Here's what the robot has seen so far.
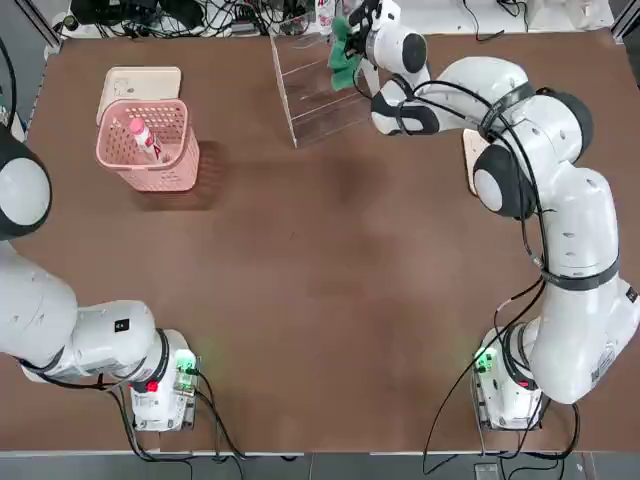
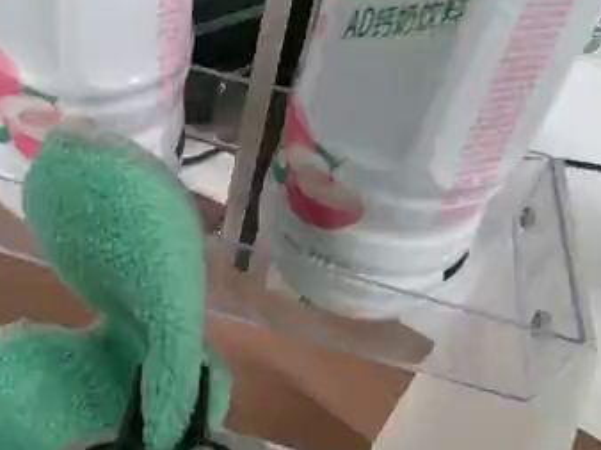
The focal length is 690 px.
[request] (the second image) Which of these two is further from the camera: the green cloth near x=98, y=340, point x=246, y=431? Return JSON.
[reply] {"estimate": "point x=246, y=431"}
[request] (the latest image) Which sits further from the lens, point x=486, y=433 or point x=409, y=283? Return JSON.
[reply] {"estimate": "point x=486, y=433"}
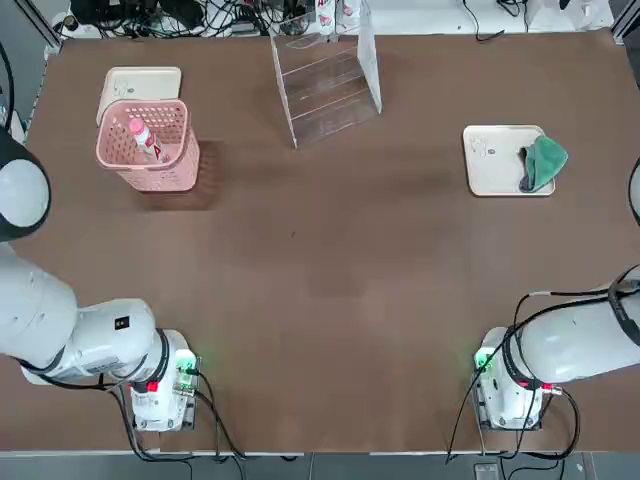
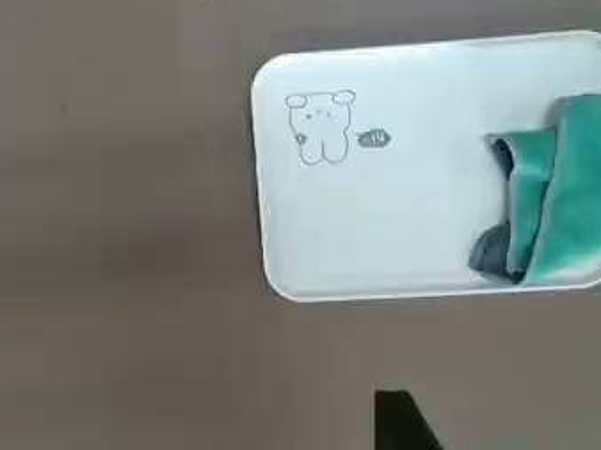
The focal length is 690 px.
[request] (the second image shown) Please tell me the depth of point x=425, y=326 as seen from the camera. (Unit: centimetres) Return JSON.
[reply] {"estimate_cm": 20.6}
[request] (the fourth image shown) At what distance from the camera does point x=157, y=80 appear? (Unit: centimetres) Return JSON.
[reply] {"estimate_cm": 58.7}
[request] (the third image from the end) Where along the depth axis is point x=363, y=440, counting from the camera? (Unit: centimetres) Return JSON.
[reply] {"estimate_cm": 39.7}
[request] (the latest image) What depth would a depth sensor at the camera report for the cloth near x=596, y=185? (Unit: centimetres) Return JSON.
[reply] {"estimate_cm": 58.2}
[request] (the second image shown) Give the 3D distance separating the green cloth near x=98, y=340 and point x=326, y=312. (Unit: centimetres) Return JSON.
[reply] {"estimate_cm": 7.3}
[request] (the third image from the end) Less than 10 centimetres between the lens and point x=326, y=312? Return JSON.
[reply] {"estimate": false}
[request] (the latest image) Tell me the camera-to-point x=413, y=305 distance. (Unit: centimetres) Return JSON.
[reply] {"estimate_cm": 64.3}
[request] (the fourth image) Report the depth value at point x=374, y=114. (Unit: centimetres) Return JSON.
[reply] {"estimate_cm": 60.0}
